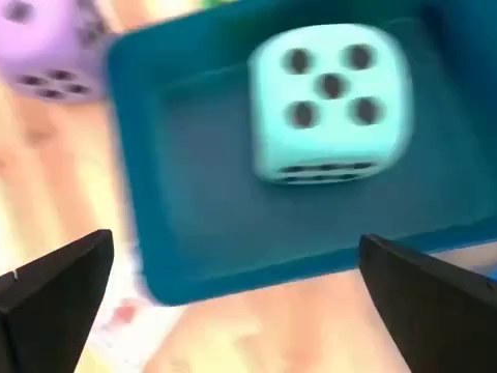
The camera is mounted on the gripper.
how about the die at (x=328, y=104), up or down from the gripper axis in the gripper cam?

Up.

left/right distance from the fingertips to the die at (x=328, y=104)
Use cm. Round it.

6 centimeters to the right.

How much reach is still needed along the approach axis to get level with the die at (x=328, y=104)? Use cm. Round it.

9 centimeters.

